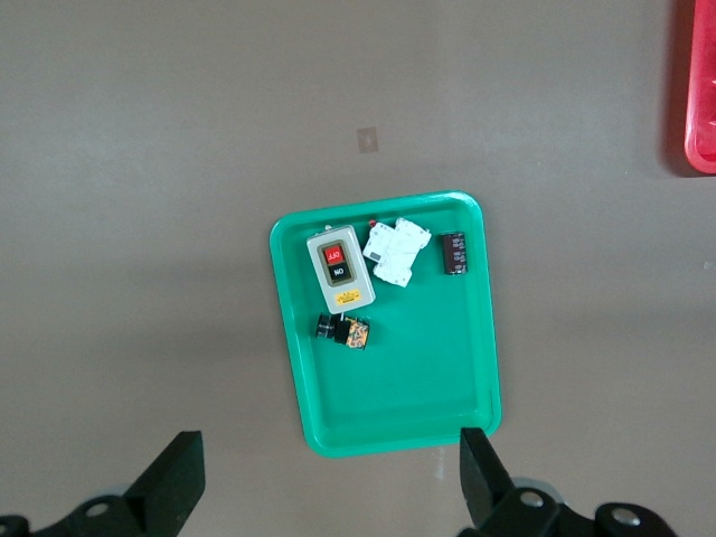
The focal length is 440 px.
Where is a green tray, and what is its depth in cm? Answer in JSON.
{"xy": [423, 380], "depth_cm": 58.8}
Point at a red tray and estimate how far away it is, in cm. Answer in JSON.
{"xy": [699, 144], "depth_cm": 52.9}
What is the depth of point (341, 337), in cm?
55.0
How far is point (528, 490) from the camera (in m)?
0.108
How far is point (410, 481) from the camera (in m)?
0.619
